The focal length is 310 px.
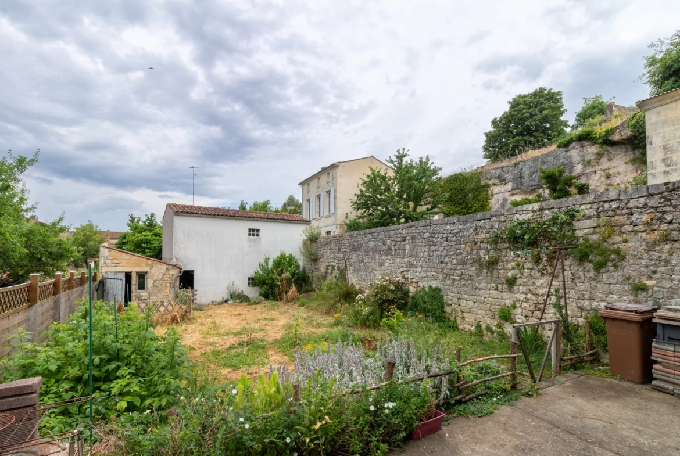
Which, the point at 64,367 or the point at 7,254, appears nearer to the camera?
the point at 64,367

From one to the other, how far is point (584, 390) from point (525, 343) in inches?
64.4

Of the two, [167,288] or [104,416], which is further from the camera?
[167,288]

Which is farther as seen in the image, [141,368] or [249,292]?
[249,292]

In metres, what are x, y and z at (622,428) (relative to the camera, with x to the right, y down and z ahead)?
(2.78, 1.98, 3.07)

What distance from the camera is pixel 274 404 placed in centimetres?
281

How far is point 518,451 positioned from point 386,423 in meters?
1.17

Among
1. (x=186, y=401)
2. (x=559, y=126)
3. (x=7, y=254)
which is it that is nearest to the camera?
(x=186, y=401)

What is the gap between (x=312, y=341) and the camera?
24.3 feet

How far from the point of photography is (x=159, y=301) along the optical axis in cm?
1216

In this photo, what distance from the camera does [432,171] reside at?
1549 centimetres

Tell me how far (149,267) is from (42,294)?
7199 mm

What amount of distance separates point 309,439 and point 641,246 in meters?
5.38

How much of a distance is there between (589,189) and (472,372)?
1213cm

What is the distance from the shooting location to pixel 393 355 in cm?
393

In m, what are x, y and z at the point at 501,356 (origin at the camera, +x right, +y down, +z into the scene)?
(2.06, 1.64, 3.98)

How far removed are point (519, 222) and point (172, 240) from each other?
1374 centimetres

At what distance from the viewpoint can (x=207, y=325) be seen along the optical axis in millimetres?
10422

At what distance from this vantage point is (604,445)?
2.81 meters

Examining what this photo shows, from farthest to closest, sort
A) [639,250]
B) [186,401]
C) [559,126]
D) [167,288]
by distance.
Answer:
1. [559,126]
2. [167,288]
3. [639,250]
4. [186,401]

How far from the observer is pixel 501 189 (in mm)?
15484

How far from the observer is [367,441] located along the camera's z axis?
9.50 ft

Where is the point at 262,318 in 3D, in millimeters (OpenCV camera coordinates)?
(-2775, 3242, 11156)
